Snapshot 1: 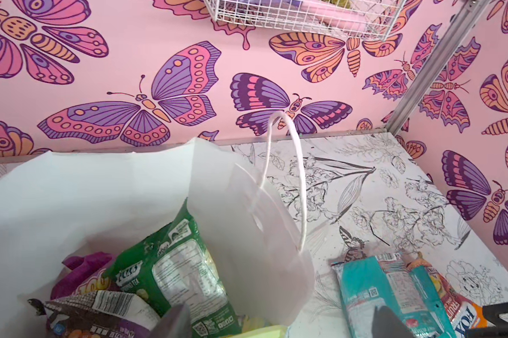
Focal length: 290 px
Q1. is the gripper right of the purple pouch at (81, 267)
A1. Yes.

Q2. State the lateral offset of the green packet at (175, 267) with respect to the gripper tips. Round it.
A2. Left 9 centimeters.

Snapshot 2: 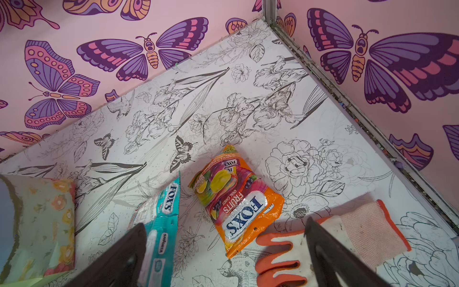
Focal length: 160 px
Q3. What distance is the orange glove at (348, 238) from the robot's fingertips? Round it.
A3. Approximately 25 centimeters.

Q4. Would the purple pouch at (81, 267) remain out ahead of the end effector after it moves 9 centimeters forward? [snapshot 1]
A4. Yes.

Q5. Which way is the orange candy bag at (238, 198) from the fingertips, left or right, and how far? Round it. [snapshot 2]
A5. Right 3 centimeters.

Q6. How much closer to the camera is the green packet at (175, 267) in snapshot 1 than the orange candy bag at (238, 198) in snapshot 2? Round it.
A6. 4 centimeters.

